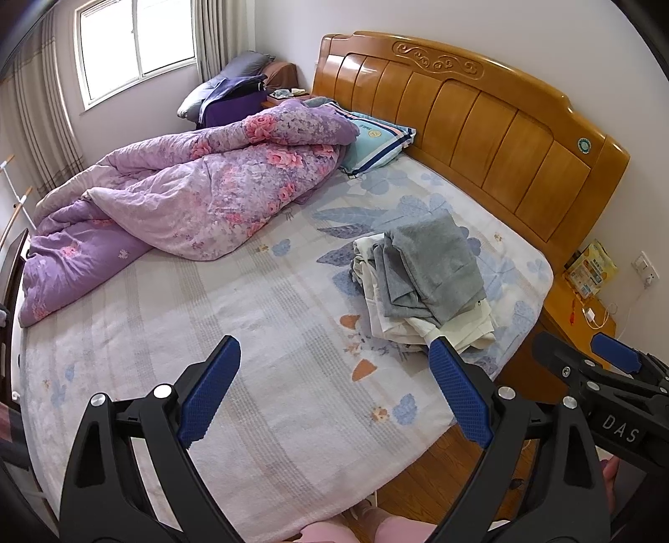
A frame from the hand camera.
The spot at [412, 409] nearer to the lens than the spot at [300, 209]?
Yes
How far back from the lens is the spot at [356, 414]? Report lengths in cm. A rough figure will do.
48 centimetres
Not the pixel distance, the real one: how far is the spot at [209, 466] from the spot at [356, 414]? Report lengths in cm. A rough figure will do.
34 centimetres
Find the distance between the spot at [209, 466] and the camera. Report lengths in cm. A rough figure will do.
36 centimetres
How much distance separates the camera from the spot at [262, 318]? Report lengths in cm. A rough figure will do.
62 centimetres
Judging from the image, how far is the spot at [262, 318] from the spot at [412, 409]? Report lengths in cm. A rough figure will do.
42 centimetres
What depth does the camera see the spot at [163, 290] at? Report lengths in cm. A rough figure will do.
64 centimetres
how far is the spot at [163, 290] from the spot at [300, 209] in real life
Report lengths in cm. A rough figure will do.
53 centimetres
